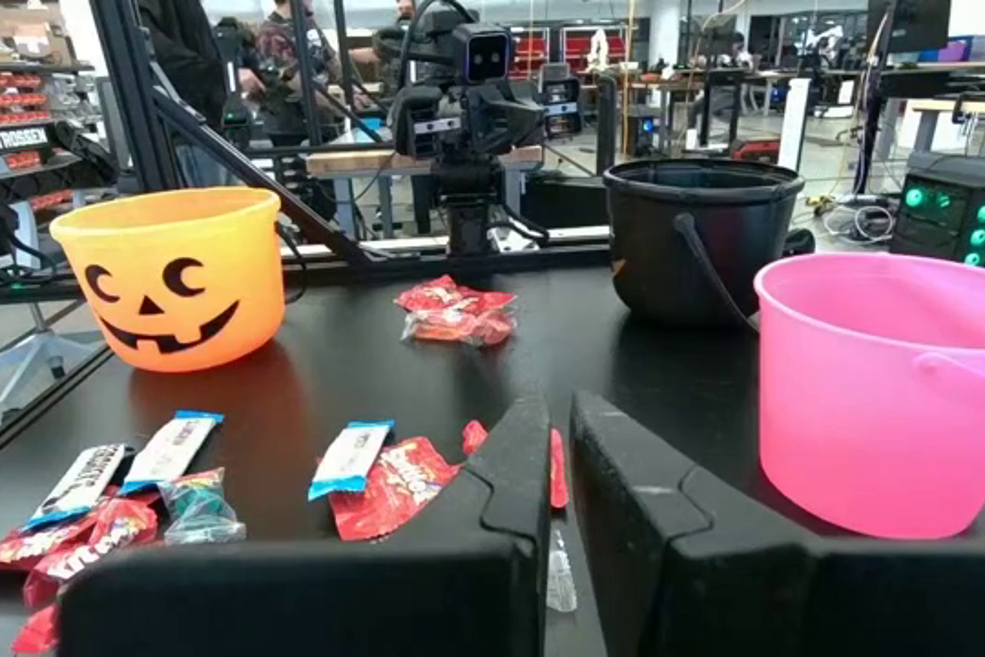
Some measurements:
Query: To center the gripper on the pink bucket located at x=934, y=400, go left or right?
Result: I'm going with right.
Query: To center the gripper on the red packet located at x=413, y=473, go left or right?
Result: I'm going with left.
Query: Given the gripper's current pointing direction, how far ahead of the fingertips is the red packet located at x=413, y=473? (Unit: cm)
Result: Still 21.1cm.
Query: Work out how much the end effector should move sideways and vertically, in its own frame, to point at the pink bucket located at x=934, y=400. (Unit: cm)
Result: Go 18.0cm right and 6.6cm down.
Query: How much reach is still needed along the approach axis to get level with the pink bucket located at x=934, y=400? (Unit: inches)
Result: Around 5.3in forward.
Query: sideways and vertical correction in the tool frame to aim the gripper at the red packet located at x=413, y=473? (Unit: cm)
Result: You'd move 6.2cm left and 15.6cm down.
